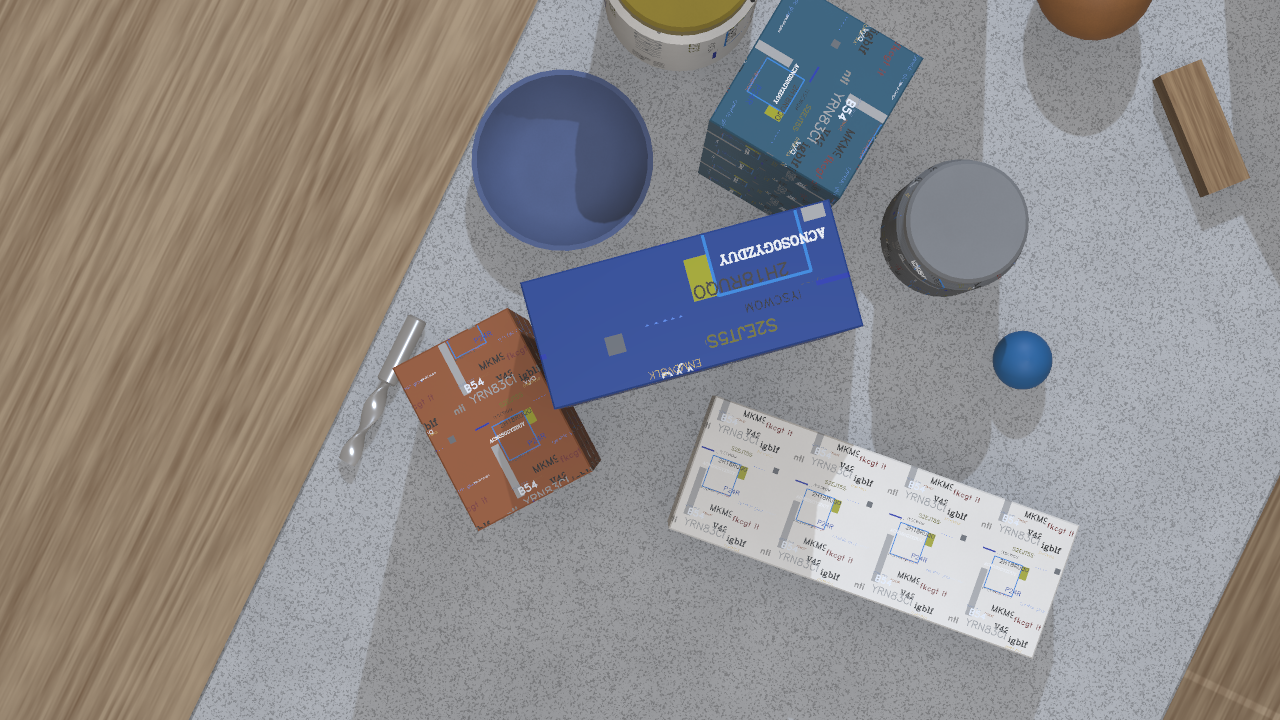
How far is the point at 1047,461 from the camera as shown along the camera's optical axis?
43.34 inches

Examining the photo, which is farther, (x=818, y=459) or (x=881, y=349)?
(x=881, y=349)

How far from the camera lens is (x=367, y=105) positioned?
1.83 metres

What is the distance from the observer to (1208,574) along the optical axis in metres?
1.10

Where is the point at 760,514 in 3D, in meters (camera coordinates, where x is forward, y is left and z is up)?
(1.034, -0.065, -0.084)

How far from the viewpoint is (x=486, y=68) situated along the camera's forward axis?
1.83 m

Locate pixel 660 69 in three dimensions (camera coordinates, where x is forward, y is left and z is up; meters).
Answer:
(1.106, -0.012, 0.168)

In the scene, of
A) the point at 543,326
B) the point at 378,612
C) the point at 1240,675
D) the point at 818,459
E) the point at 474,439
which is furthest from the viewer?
the point at 1240,675

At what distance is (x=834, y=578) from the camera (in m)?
1.03

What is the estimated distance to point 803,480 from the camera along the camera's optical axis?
1034 mm

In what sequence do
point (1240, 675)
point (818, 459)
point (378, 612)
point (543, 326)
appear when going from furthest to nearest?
point (1240, 675) > point (378, 612) > point (818, 459) > point (543, 326)

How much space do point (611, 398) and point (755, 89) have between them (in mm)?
268

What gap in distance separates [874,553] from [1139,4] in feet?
1.10

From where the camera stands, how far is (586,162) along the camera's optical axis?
110.1 cm

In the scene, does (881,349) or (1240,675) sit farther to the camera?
(1240,675)

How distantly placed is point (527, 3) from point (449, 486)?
0.84m

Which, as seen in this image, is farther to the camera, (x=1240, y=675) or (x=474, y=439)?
(x=1240, y=675)

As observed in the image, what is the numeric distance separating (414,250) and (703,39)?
853 millimetres

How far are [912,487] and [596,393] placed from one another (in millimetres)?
234

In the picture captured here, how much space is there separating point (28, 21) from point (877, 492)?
1145 mm

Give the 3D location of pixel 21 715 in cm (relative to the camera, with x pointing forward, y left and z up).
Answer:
(182.3, 59.0, -33.9)

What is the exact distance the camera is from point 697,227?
3.623 ft

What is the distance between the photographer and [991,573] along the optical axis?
1032mm
